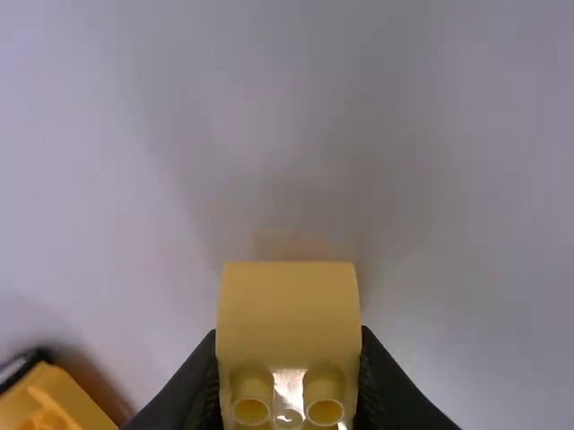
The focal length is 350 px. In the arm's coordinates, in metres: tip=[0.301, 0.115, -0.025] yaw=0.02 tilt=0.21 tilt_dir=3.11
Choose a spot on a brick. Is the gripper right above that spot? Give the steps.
Brick: pixel (289, 313)
Going straight down, the gripper lands at: (290, 347)
Error right in the picture ≈ 0.001 m
Error up in the picture ≈ 0.021 m
Picture right, in the arm's axes = (cos(yaw), sin(yaw)) = (cos(0.02), sin(0.02)) = (1.000, 0.020)
Picture up, in the arm's axes = (-sin(yaw), cos(yaw)) = (-0.020, 1.000)
Move = error right × picture right + error up × picture up = 0.001 × (1.000, 0.020) + 0.021 × (-0.020, 1.000) = (0.001, 0.021) m
Goal = tip + move = (0.301, 0.115) + (0.001, 0.021) = (0.302, 0.136) m
Distance to move = √(0.001² + 0.021²) = 0.021 m
Lined up (within 0.02 m)? 0.021 ≥ 0.02, so no
